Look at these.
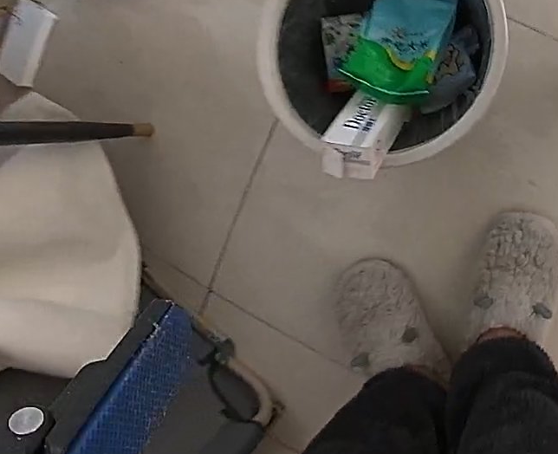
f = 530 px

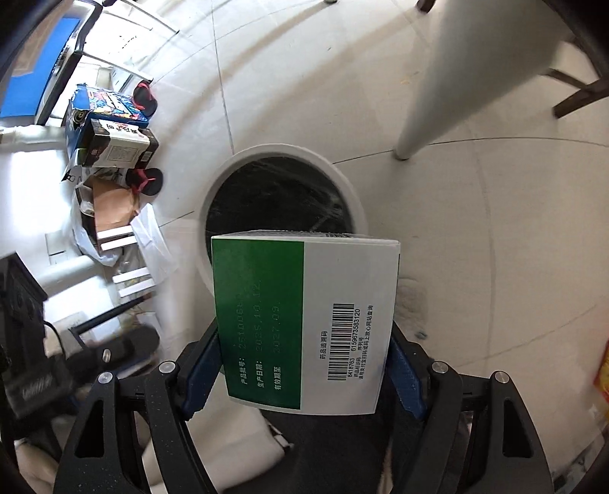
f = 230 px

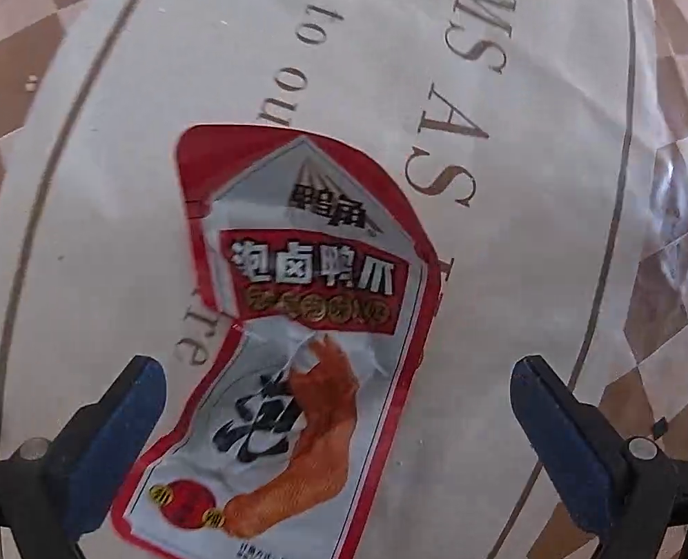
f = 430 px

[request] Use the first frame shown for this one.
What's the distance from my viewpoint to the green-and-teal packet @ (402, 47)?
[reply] Around 19.7 inches
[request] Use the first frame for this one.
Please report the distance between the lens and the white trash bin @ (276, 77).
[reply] Around 20.8 inches
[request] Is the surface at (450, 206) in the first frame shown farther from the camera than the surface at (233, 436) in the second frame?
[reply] Yep
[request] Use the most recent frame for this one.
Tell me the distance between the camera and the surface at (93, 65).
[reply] Around 5.0 inches
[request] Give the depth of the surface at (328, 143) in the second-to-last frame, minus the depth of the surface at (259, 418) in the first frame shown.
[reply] -13.6 inches
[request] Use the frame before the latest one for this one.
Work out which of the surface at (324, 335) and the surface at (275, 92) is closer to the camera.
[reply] The surface at (324, 335)
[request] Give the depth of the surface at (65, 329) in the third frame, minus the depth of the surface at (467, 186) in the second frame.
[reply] -10.9 inches
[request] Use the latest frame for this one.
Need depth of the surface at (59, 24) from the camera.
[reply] Around 5.0 inches
